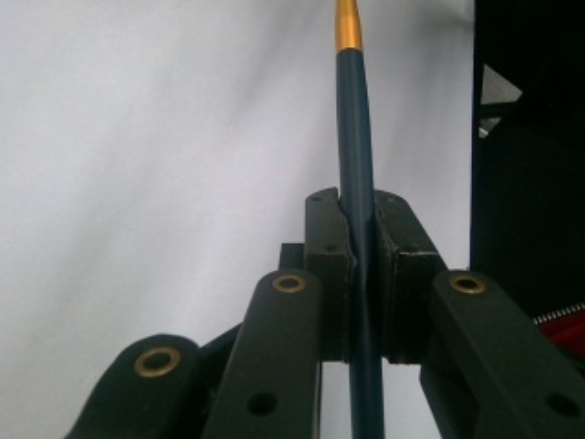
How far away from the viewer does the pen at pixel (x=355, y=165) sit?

Around 10.0 cm.

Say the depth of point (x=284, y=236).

Around 18.1 cm.

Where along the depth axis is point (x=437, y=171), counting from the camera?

Around 23.9 cm.

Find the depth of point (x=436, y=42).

Around 29.6 cm.

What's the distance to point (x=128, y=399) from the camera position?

Around 5.2 cm.

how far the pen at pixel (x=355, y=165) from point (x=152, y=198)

Around 9.8 cm.

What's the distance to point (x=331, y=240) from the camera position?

Around 8.5 cm.

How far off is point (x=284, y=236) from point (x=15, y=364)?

Around 10.6 cm.

